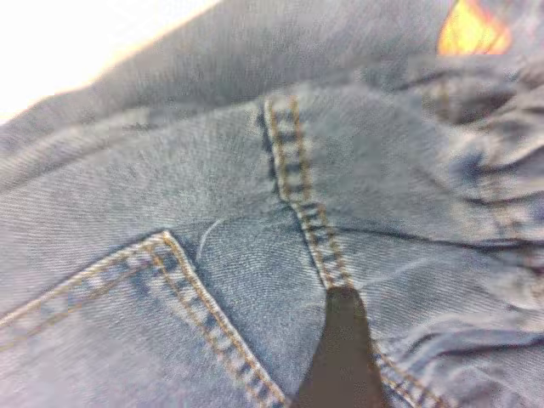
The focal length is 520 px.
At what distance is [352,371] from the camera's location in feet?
0.294

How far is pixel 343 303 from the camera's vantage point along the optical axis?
120mm

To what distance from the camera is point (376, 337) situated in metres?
0.179

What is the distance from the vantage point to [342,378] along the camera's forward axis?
87 millimetres
